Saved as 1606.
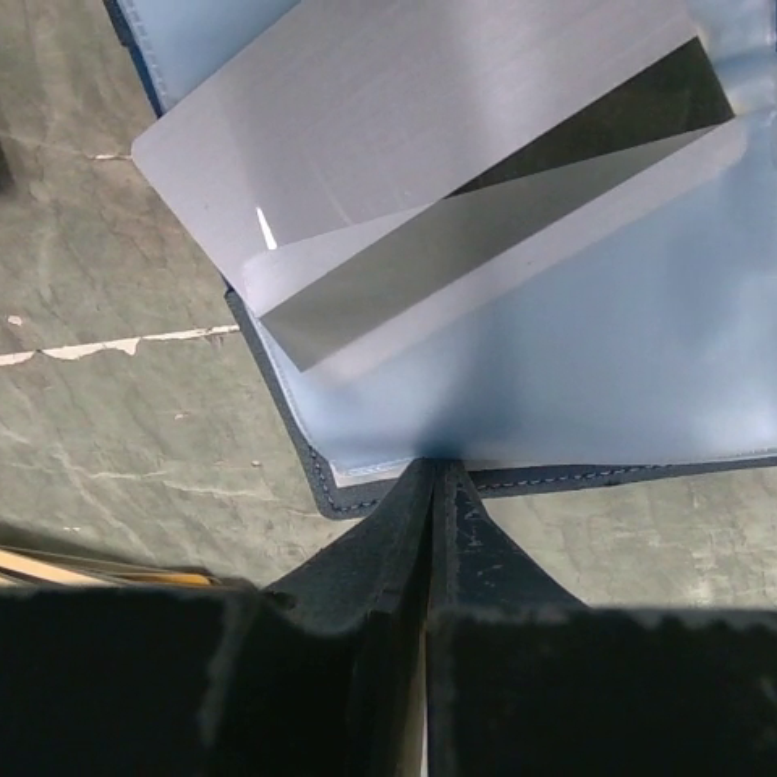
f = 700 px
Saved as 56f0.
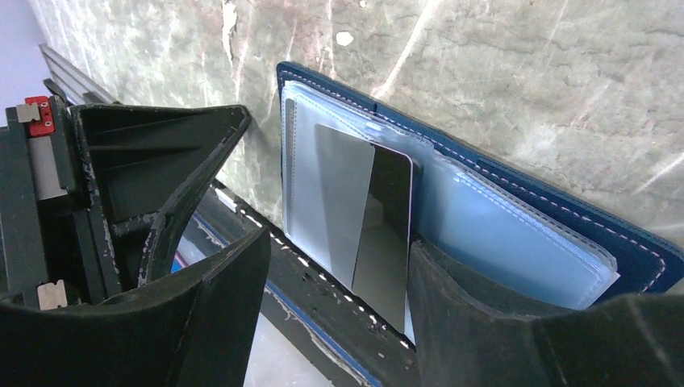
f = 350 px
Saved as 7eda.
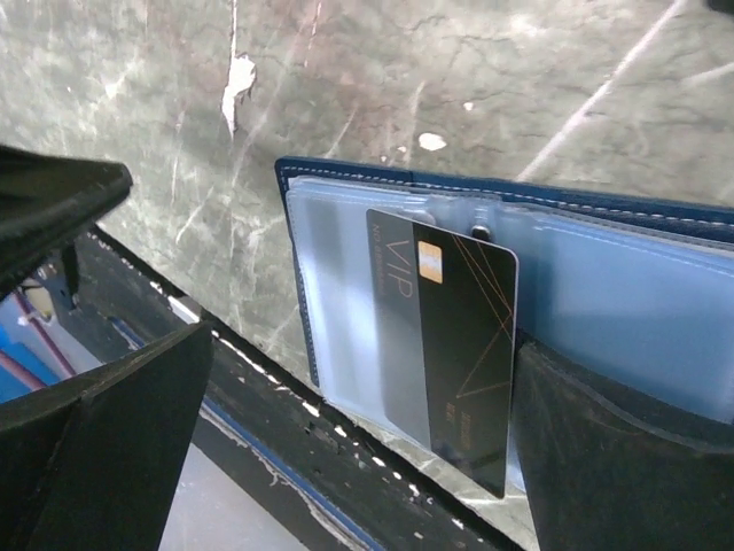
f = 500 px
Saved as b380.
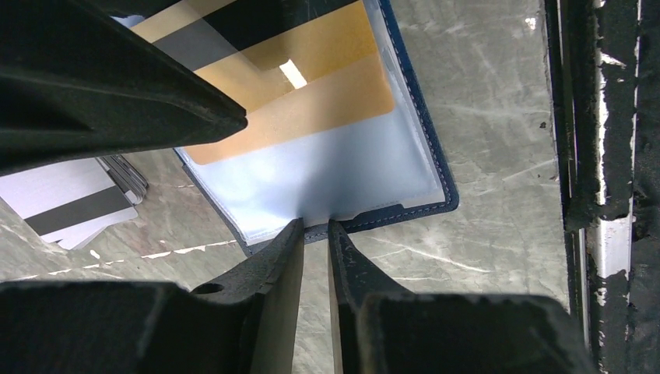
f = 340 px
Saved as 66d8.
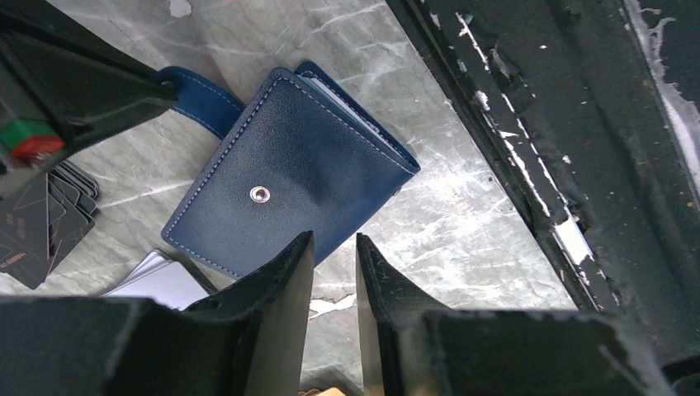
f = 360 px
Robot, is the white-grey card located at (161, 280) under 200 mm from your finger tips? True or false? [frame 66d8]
True.
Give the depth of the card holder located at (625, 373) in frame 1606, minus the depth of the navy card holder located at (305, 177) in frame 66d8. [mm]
-35 mm.
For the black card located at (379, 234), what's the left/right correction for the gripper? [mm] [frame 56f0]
Right by 19 mm.
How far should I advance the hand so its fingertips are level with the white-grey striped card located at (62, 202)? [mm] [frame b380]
24 mm.
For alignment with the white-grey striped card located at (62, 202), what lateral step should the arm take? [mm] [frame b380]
Left by 136 mm.
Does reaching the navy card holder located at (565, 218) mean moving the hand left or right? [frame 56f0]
Right.
